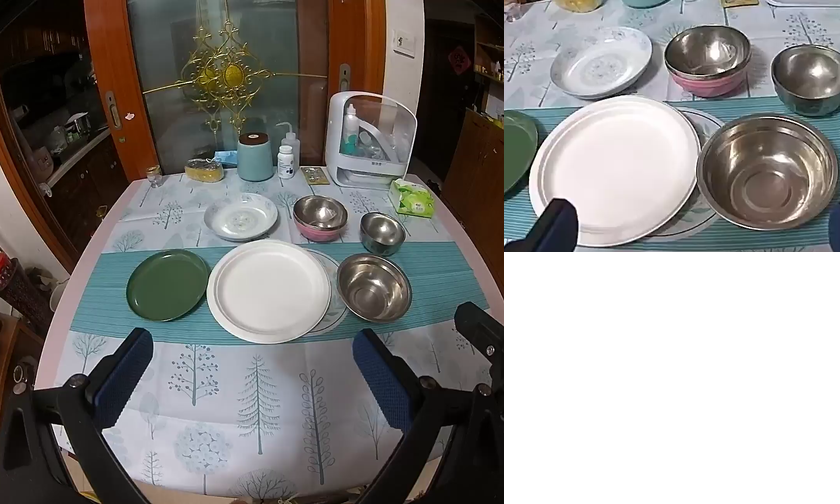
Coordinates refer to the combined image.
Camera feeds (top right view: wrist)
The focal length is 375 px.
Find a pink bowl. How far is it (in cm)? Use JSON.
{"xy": [708, 57], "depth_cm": 55.0}
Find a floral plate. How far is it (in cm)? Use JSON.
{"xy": [603, 63], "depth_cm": 62.1}
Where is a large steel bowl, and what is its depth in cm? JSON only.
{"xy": [768, 170], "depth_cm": 44.0}
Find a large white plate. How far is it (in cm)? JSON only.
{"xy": [617, 170], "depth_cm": 46.6}
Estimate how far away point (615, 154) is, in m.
0.486
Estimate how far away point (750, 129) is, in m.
0.438
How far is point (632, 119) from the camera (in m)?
0.525
